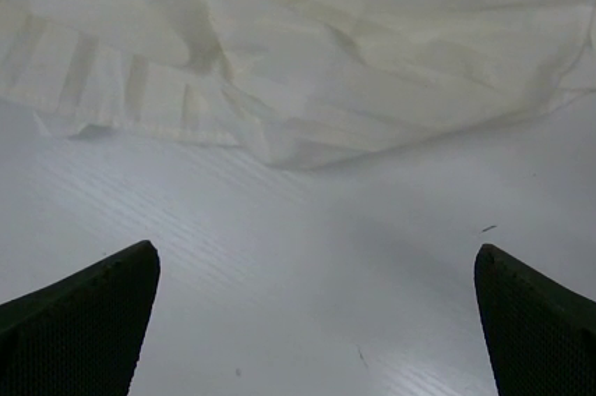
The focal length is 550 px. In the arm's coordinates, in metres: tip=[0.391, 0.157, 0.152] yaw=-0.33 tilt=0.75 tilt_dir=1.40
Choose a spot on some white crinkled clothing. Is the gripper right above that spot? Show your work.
White crinkled clothing: pixel (310, 10)
Where the gripper would land: (365, 186)
Offset right in the image ≈ -0.022 m
Offset up in the image ≈ 0.083 m
Image right, in the arm's axes = (cos(yaw), sin(yaw)) = (cos(-0.33), sin(-0.33)) = (0.946, -0.324)
Image up, in the arm's axes = (-sin(yaw), cos(yaw)) = (0.324, 0.946)
Move = offset right × image right + offset up × image up = -0.022 × (0.946, -0.324) + 0.083 × (0.324, 0.946) = (0.006, 0.086) m
Goal = tip + move = (0.391, 0.157) + (0.006, 0.086) = (0.397, 0.243) m
Length of the move = √(0.006² + 0.086²) = 0.086 m
Lined up (within 0.02 m)? 0.086 ≥ 0.02, so no
